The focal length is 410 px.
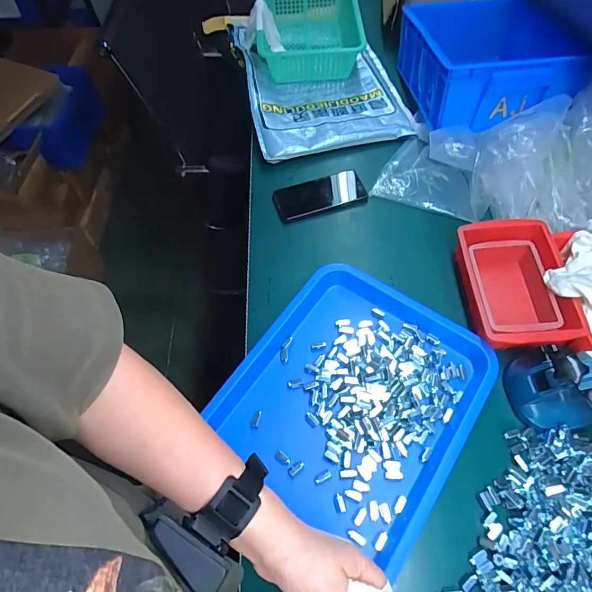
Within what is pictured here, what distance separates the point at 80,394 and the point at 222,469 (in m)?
0.12

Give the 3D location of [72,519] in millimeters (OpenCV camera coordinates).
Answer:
(-111, 111, 201)

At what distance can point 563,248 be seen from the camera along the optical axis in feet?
2.12

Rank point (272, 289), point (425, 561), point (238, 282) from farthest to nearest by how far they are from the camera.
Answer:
point (238, 282) → point (272, 289) → point (425, 561)

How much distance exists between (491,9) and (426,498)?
0.99m

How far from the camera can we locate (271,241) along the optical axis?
0.72 metres

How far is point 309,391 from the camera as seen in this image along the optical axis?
58.6cm

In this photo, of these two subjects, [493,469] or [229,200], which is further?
[229,200]

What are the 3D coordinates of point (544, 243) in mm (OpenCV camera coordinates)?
(393, -82, 644)

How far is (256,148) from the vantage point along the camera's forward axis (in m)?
0.80

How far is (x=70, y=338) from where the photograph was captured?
27.2 centimetres

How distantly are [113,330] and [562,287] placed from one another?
0.57 metres

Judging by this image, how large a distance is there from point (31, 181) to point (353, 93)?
1.21m

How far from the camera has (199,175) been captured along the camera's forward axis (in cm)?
103.5

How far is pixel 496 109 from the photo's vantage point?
0.73 metres

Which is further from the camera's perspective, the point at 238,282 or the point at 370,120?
the point at 238,282

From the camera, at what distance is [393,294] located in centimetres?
64.3

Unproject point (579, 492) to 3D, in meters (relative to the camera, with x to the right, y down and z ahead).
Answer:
(0.339, 0.236, 0.488)

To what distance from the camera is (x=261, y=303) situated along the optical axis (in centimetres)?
66.4

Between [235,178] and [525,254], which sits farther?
[235,178]

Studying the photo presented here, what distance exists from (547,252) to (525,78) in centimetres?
30.1

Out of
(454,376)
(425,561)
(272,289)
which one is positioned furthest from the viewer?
(272,289)

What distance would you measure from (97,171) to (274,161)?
110.0 centimetres
